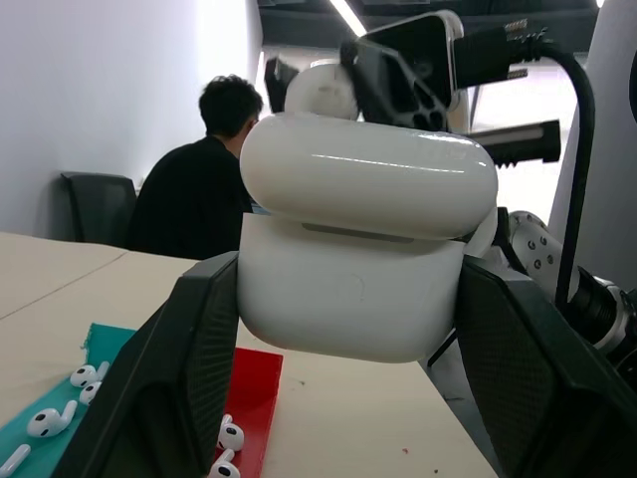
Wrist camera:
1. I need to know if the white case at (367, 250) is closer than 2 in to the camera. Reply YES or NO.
NO
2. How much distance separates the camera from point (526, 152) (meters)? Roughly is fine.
Close to 0.14 m.
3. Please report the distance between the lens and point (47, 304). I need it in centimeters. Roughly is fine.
The depth is 42 cm.
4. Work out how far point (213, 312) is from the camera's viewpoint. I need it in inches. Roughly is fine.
Close to 3 in.
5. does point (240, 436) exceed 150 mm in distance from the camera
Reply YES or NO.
YES
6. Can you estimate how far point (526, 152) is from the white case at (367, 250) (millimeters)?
~91 mm
